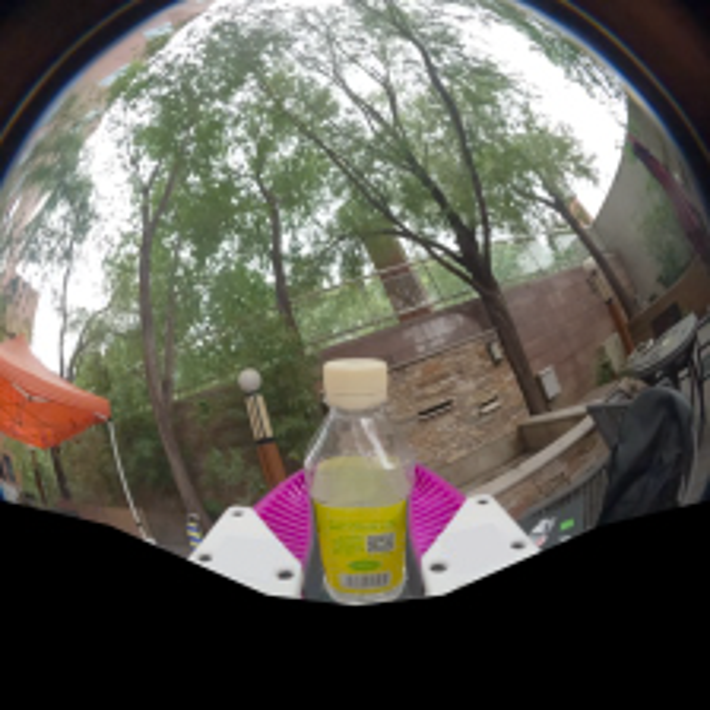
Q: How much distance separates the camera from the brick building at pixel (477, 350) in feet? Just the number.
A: 11.7
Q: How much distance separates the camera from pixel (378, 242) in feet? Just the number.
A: 11.8
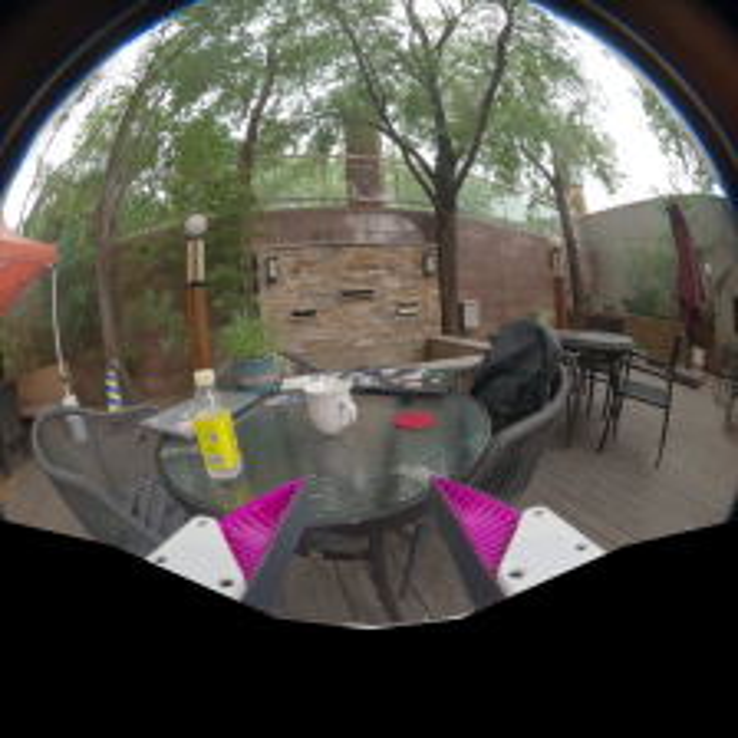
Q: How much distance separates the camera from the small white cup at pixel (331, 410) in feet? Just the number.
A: 1.8
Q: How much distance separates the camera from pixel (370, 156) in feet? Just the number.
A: 11.0
